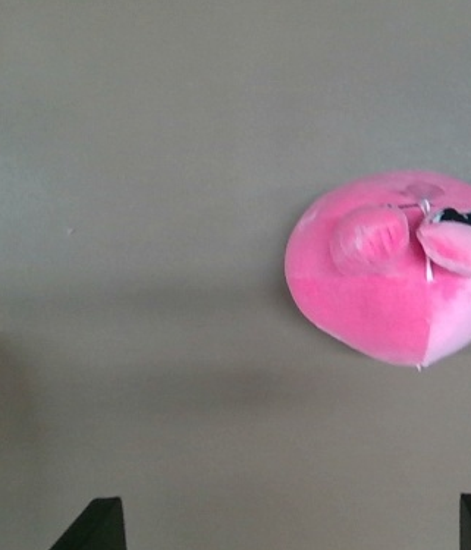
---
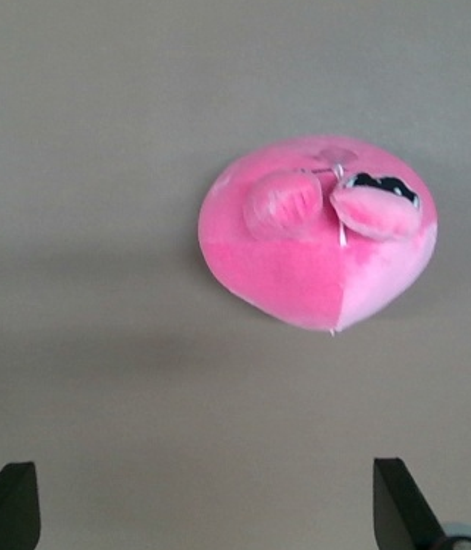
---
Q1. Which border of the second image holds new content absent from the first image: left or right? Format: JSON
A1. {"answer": "right"}

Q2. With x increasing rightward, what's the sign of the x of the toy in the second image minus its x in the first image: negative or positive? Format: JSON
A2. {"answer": "negative"}

